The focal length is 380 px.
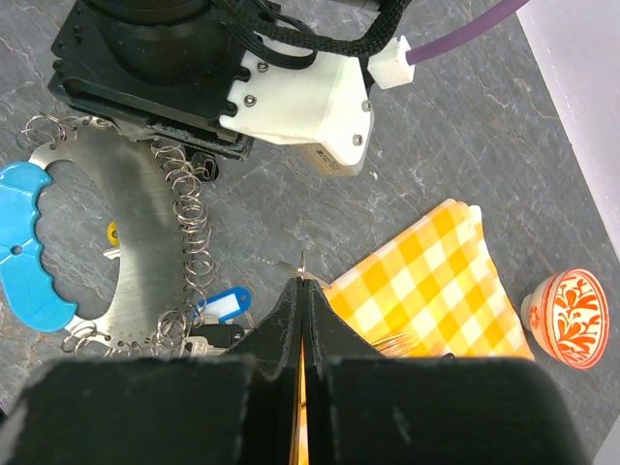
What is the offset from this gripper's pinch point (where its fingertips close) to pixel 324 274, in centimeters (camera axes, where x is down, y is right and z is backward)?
(1.8, 1.6, -20.3)

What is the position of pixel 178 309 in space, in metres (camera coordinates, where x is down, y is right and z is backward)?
(0.059, -0.100, -0.292)

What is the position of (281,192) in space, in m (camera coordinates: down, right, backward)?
(-0.037, -0.024, -0.341)

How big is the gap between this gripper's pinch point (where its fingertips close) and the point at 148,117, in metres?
0.115

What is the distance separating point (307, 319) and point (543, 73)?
0.610 metres

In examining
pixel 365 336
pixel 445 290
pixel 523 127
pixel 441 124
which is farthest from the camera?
pixel 523 127

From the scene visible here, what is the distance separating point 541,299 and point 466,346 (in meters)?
0.104

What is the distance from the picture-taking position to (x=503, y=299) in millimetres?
451

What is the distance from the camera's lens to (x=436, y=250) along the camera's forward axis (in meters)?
0.404

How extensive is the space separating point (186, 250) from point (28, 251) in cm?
10.3

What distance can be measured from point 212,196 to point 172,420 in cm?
29.4

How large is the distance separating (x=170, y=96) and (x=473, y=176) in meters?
0.385

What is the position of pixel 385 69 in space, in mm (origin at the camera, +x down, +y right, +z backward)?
(-79, 37, -182)

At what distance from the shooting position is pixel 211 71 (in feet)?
0.569

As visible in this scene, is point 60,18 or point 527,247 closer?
point 60,18

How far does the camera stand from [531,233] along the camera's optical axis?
1.621ft

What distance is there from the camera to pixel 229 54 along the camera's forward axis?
0.177m

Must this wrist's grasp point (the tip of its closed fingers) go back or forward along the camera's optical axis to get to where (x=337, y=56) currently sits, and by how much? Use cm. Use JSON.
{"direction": "forward", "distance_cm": 2.3}

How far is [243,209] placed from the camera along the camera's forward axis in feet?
1.061

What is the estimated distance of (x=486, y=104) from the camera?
476 millimetres

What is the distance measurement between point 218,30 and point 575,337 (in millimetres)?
524

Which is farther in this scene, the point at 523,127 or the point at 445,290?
the point at 523,127

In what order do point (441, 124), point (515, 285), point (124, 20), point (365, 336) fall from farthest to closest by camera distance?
1. point (515, 285)
2. point (441, 124)
3. point (365, 336)
4. point (124, 20)

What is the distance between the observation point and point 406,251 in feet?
1.262

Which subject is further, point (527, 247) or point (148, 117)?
point (527, 247)

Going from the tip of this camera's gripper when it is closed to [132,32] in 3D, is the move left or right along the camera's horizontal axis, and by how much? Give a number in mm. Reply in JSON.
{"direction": "left", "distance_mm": 65}

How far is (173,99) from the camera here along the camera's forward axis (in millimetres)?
170
